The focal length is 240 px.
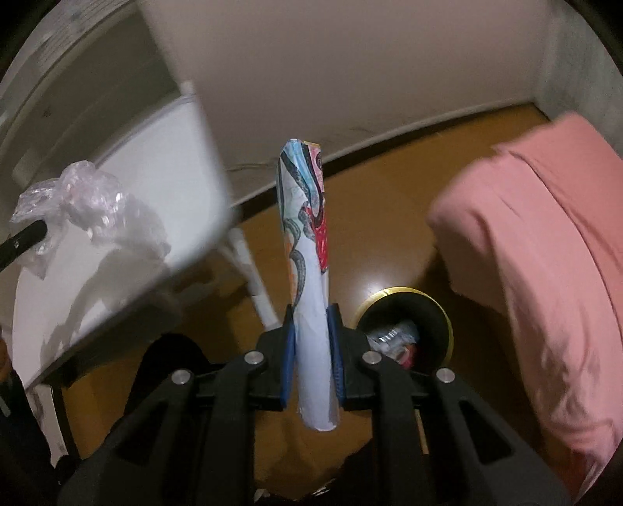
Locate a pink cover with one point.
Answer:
[545,234]

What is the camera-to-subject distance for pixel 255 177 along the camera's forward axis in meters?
0.850

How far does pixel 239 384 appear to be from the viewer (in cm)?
6.4

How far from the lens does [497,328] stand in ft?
1.549

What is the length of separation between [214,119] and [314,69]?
0.350 m

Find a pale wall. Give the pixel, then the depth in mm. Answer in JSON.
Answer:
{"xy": [351, 78], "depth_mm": 662}

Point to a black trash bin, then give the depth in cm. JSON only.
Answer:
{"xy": [393, 292], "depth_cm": 52.1}

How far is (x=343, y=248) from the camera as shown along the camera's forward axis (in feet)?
2.818

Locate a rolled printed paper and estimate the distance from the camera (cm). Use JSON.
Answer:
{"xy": [308, 234], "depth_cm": 10.4}

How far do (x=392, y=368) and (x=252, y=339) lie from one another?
76.2cm

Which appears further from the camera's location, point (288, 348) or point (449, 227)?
point (449, 227)

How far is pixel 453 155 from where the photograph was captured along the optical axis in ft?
3.297

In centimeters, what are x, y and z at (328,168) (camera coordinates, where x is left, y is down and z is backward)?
(-6.6, -37.3, -97.3)

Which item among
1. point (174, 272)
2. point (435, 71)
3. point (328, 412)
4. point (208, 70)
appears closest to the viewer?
point (328, 412)

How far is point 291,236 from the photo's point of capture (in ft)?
0.346

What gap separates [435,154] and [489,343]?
0.914 meters

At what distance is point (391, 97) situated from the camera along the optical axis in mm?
790

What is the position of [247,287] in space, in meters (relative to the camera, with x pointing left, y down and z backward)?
(0.235, 0.115, -0.842)

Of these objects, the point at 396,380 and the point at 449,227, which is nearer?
the point at 396,380

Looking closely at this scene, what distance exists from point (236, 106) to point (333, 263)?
615mm

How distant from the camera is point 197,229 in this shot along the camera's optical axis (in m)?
0.176
